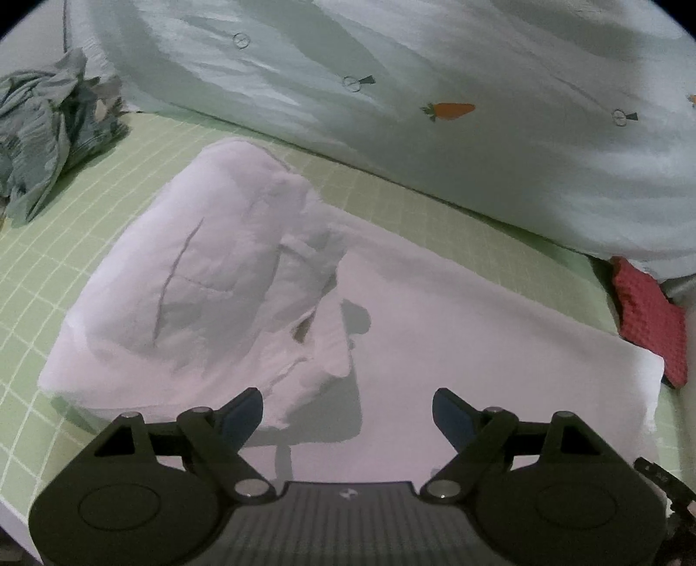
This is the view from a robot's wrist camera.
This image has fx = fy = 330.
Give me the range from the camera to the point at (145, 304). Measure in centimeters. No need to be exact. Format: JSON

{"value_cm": 19}

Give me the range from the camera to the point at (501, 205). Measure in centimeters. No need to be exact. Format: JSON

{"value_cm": 48}

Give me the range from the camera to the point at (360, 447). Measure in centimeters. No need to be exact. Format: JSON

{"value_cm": 23}

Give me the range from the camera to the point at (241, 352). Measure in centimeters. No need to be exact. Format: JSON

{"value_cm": 23}

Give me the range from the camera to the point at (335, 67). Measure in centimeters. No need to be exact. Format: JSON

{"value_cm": 36}

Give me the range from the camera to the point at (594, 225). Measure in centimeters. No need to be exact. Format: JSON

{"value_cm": 45}

